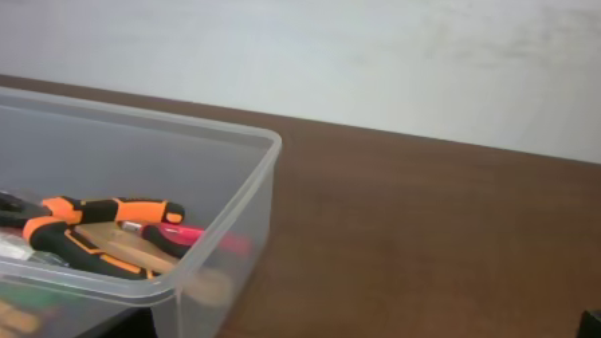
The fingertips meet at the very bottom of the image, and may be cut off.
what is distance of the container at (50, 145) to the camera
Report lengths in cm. 38.8 centimeters
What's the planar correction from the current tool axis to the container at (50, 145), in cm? Left: 28.1 centimeters / down: 7.0 centimeters
